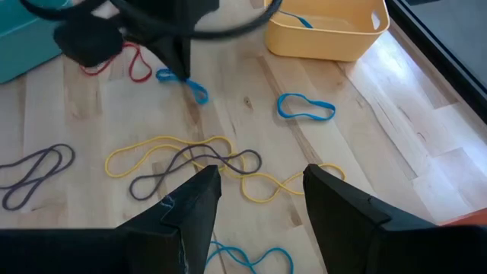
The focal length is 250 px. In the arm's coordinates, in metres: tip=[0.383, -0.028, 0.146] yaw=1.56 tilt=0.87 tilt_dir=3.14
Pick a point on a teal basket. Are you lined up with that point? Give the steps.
Teal basket: pixel (29, 48)
Where the gripper would land, going straight down: (253, 229)
Offset right in the picture ≈ -0.271 m
Offset up in the picture ≈ 0.197 m
Picture right, in the arm's axes = (cos(yaw), sin(yaw)) = (cos(1.56), sin(1.56)) = (0.011, 1.000)
Picture up, in the arm's axes = (-sin(yaw), cos(yaw)) = (-1.000, 0.011)
Move = offset right · picture right + offset up · picture up = -0.271 · (0.011, 1.000) + 0.197 · (-1.000, 0.011) = (-0.200, -0.269) m
Goal = tip + move = (0.383, -0.028) + (-0.200, -0.269) = (0.183, -0.297) m
Length of the move = √((-0.200)² + (-0.269)²) = 0.335 m
Lined up (within 0.02 m)? 0.335 ≥ 0.02, so no
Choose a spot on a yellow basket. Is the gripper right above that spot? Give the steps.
Yellow basket: pixel (348, 22)
Where the gripper would land, going straight down: (253, 229)
Offset right in the picture ≈ 0.148 m
Offset up in the picture ≈ 0.294 m
Picture right, in the arm's axes = (cos(yaw), sin(yaw)) = (cos(1.56), sin(1.56)) = (0.011, 1.000)
Picture up, in the arm's axes = (-sin(yaw), cos(yaw)) = (-1.000, 0.011)
Move = offset right · picture right + offset up · picture up = 0.148 · (0.011, 1.000) + 0.294 · (-1.000, 0.011) = (-0.292, 0.151) m
Goal = tip + move = (0.383, -0.028) + (-0.292, 0.151) = (0.091, 0.123) m
Length of the move = √((-0.292)² + 0.151²) = 0.329 m
Lined up (within 0.02 m)? 0.329 ≥ 0.02, so no
